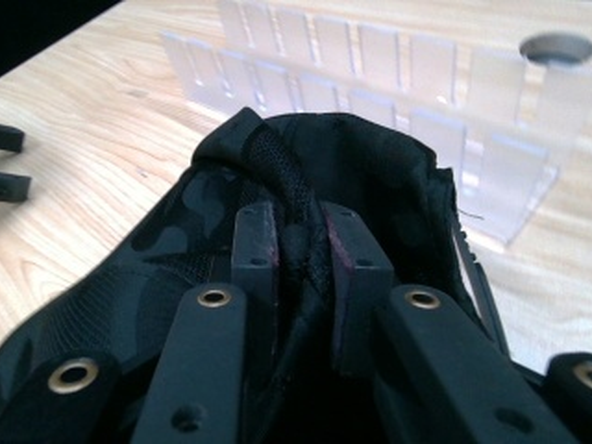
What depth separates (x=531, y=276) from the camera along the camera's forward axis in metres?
0.215

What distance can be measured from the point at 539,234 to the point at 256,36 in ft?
0.949

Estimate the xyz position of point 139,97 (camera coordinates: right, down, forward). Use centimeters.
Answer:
(-15.4, -12.3, 38.2)

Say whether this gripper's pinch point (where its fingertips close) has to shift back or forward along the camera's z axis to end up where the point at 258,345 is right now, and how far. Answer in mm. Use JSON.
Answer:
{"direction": "back", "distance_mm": 34}

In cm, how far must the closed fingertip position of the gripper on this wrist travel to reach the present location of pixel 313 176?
2.4

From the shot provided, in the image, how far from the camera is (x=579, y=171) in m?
0.253

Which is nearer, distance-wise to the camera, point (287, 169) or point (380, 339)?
point (380, 339)

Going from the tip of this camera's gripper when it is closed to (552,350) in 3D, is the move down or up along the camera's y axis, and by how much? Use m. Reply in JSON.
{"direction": "down", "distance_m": 0.052}

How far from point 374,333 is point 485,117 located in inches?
10.06

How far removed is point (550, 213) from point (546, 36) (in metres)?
0.192

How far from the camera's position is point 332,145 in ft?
0.414

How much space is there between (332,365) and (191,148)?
26.8 cm

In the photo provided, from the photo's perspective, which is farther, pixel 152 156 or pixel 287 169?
pixel 152 156

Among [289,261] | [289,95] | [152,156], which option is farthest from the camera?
[152,156]

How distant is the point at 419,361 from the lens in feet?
0.196

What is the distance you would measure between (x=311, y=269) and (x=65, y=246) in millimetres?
250

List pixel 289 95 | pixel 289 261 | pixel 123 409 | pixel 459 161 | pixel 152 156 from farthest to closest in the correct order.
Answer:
pixel 152 156 → pixel 289 95 → pixel 459 161 → pixel 289 261 → pixel 123 409

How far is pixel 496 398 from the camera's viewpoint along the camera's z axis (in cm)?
5.2

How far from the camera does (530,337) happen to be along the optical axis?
0.645ft

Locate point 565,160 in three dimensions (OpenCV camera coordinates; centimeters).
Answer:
(16.3, -3.8, 25.8)

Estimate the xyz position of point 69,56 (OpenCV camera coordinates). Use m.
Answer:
(-0.278, -0.204, 0.469)

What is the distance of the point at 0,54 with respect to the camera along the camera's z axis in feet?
2.297

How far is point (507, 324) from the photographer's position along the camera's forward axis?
20.2 centimetres

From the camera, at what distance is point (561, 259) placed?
0.218 m

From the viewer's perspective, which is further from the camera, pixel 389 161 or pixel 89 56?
pixel 89 56

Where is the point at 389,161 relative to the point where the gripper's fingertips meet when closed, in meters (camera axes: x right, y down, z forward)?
(0.026, -0.023, 0.001)
